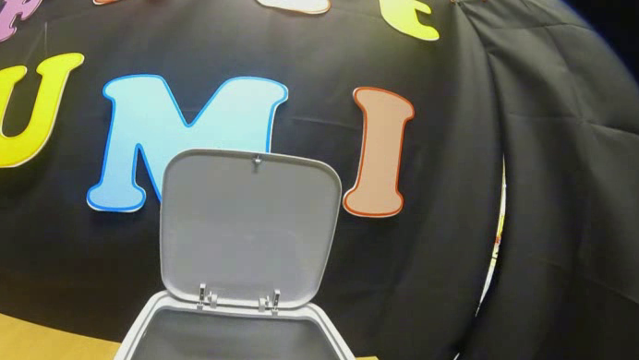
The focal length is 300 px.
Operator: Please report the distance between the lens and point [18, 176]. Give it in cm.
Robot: 36
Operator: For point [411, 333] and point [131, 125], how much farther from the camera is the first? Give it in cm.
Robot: 16
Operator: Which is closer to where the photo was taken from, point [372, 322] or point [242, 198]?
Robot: point [242, 198]
